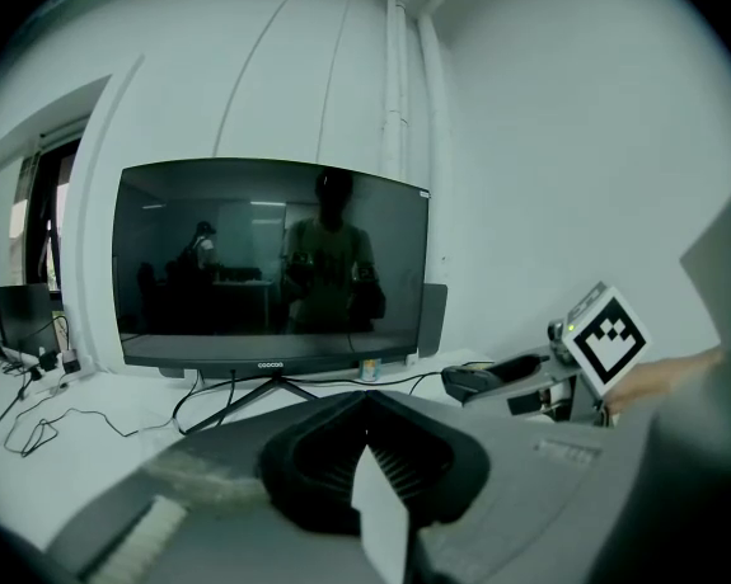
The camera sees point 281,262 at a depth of 0.29 m.
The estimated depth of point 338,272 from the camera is 0.33 m.
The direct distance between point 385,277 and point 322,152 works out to 0.44 m.
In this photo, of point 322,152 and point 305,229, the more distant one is point 322,152.
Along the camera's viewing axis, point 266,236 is 0.28 m out.
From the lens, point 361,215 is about 0.33 m away.
